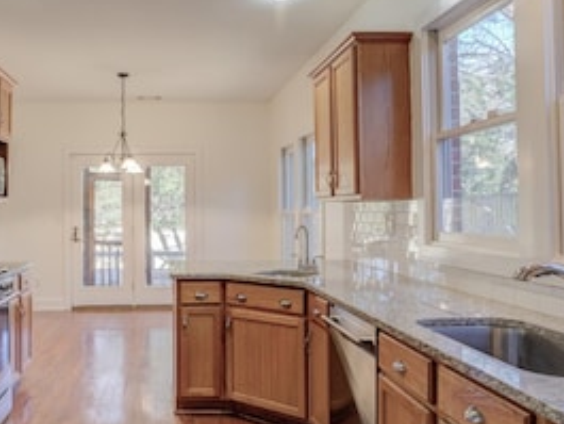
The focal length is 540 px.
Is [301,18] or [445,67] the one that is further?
[301,18]

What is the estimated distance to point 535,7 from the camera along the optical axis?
2174 millimetres

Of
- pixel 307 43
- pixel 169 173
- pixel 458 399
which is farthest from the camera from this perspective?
pixel 169 173

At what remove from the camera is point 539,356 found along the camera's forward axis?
77.0 inches

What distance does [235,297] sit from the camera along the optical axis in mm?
3223

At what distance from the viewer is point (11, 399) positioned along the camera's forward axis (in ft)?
10.7

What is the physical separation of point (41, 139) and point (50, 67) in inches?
72.2

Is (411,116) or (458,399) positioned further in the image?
(411,116)

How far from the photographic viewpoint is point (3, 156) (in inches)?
164

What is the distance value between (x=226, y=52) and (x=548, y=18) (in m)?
3.18

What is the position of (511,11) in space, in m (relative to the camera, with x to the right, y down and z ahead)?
(0.94, -0.85, 2.47)

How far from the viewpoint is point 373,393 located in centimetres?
210

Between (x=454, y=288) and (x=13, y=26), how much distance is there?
350cm

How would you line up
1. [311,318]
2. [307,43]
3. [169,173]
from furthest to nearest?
[169,173], [307,43], [311,318]

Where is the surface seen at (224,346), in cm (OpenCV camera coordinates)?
(-38, 81, 328)

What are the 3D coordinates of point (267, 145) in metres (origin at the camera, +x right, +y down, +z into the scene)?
(-0.27, -0.88, 7.19)

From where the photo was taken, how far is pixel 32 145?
651 centimetres

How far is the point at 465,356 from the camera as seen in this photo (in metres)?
1.53

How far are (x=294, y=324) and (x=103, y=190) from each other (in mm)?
4499

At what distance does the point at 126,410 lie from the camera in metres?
3.35

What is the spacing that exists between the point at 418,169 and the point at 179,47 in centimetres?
251

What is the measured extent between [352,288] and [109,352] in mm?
2850

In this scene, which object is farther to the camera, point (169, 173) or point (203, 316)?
point (169, 173)
